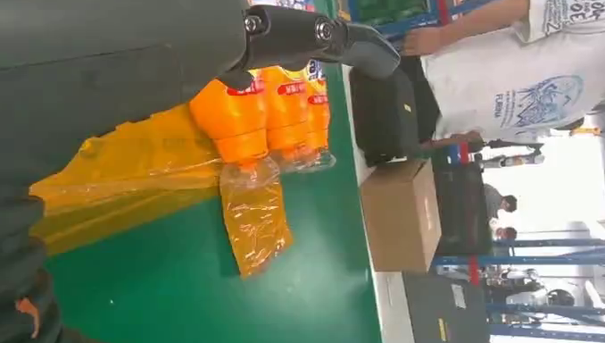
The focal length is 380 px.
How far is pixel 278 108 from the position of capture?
45.0cm

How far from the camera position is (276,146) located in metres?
0.469

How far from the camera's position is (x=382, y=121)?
0.854 m

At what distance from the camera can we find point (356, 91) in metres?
0.867

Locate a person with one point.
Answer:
[536,60]

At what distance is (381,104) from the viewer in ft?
2.791

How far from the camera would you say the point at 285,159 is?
0.479 meters
